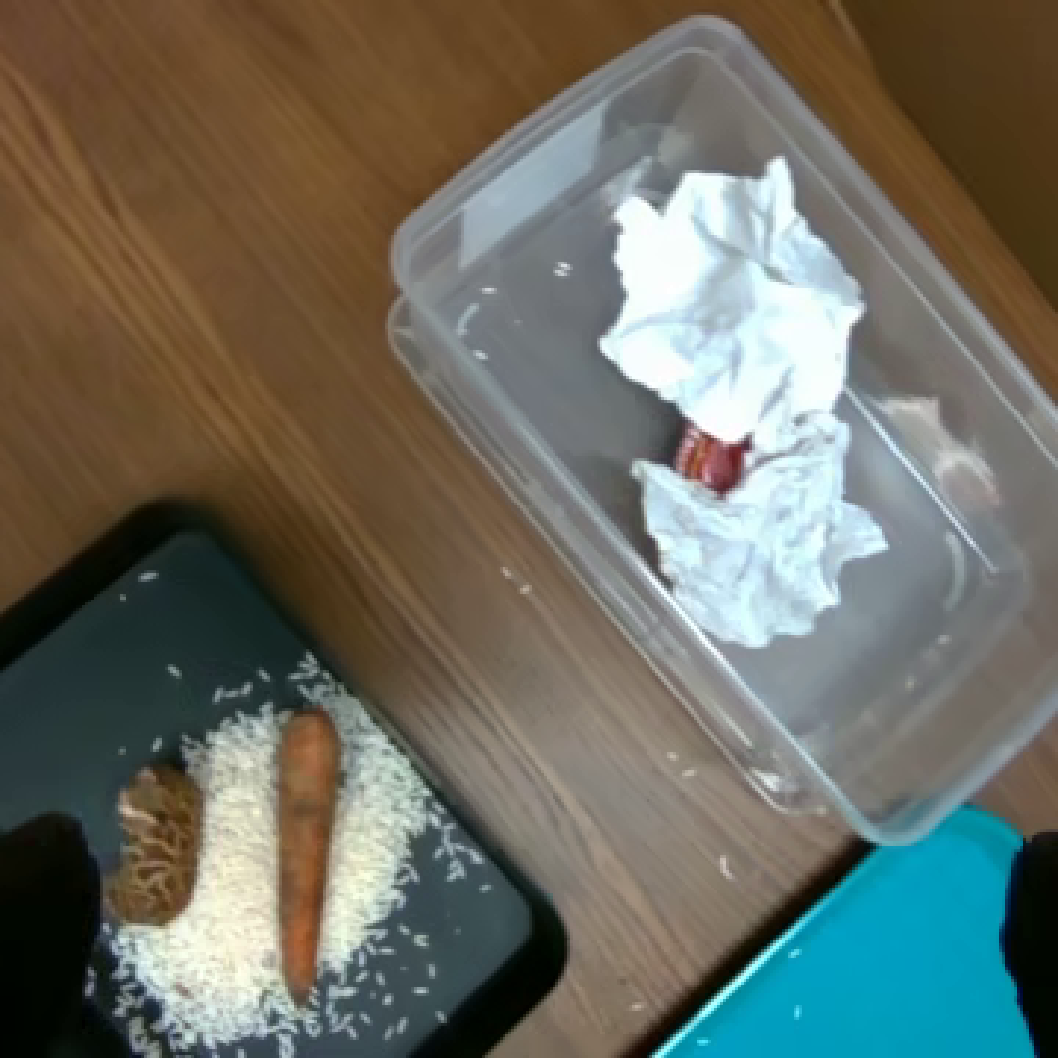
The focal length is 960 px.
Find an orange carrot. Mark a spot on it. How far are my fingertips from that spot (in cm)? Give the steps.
Where the fingertips would meet: pixel (544, 870), depth ≈ 9.5 cm
Orange carrot: pixel (312, 750), depth ≈ 41.0 cm
Forward = object depth − fingertip depth = 41.0 − 9.5 = 31.5 cm
Right of the fingertips ≈ -10.3 cm
Down from the fingertips ≈ 6.0 cm
Distance = √(forward² + right² + down²) = √(31.5² + (-10.3)² + 6.0²) = 33.7 cm
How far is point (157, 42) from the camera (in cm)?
46.1
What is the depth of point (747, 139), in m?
0.423
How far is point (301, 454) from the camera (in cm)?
45.1
